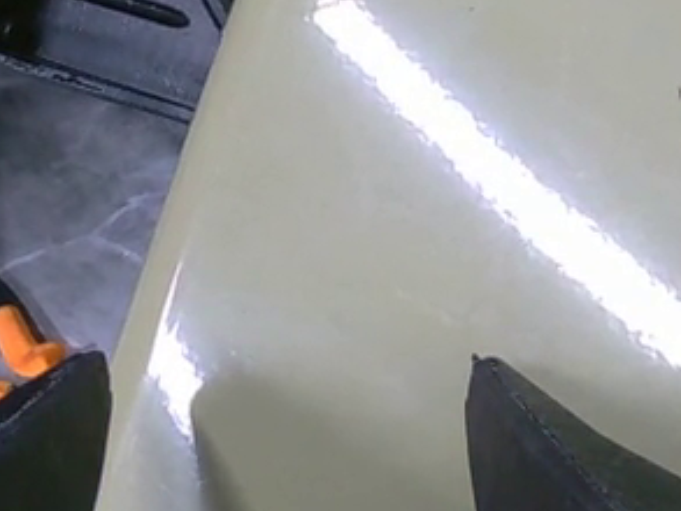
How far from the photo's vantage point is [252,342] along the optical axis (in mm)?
161

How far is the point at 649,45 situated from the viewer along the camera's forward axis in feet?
0.49

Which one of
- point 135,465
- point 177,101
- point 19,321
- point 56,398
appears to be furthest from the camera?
point 19,321

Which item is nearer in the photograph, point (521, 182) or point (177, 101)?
point (521, 182)

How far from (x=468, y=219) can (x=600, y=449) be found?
0.06m

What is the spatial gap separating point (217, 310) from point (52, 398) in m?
0.05

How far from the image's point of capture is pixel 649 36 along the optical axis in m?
0.15

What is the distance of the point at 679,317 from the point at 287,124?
7.3 cm

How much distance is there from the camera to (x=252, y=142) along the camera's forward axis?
165mm

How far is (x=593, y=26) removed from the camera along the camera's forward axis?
0.501ft

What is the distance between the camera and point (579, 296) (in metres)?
0.15

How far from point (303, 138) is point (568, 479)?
8.7 centimetres

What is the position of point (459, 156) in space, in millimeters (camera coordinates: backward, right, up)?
(-154, 20, 17)

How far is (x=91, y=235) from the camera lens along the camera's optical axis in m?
0.38

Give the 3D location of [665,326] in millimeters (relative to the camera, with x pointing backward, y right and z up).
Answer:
(-143, 50, -11)

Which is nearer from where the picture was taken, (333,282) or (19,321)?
(333,282)

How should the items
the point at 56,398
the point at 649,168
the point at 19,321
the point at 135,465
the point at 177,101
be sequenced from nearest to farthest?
1. the point at 56,398
2. the point at 649,168
3. the point at 135,465
4. the point at 177,101
5. the point at 19,321

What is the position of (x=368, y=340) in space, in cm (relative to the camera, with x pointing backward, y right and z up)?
(-15.5, 0.5, -1.4)

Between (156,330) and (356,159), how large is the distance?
0.05 meters

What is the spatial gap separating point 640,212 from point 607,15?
3.4 cm

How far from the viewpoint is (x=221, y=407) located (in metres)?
0.16

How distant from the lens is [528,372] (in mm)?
148
